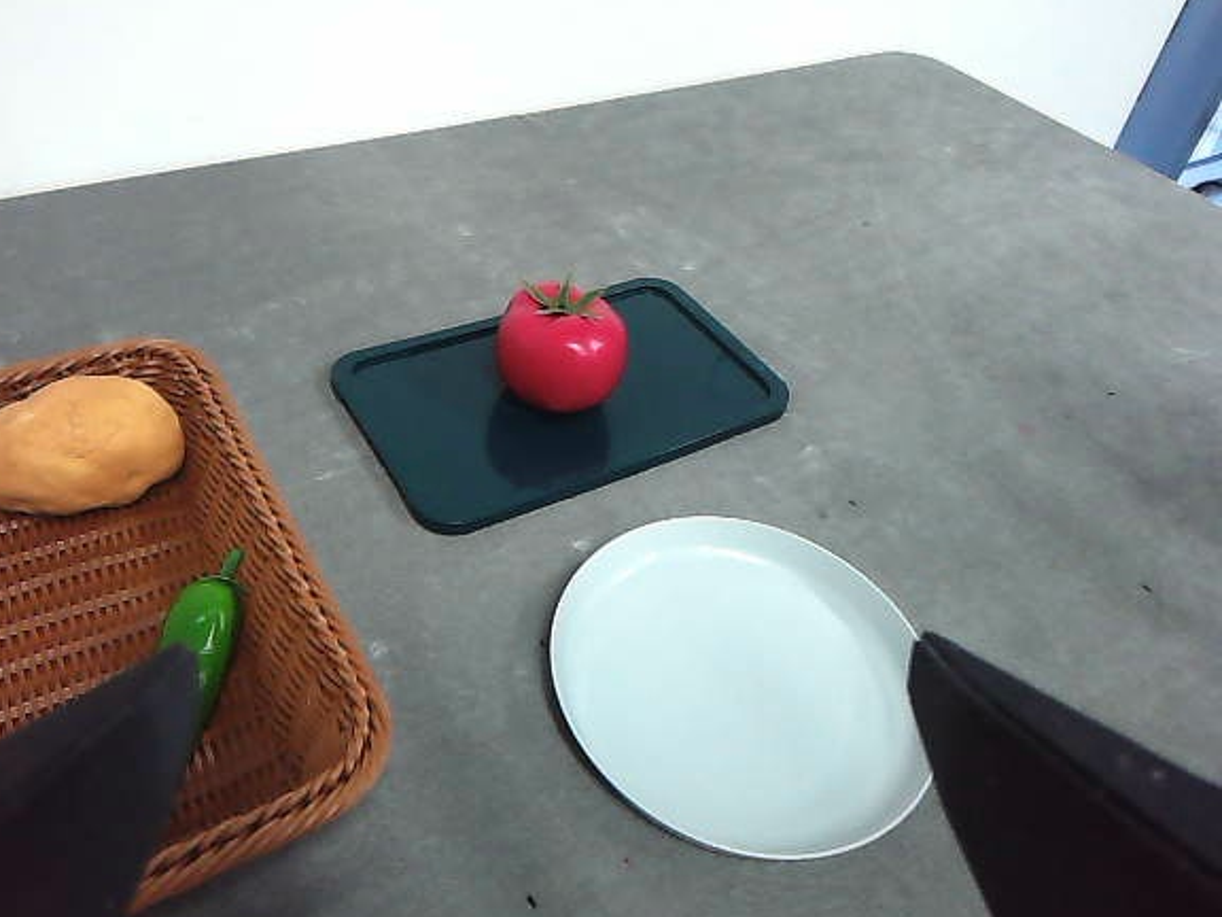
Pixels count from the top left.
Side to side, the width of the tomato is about 0.078 m.
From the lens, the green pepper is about 0.418 m away.
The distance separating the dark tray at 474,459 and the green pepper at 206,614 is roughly 0.188 m.
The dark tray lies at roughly 0.562 m from the camera.
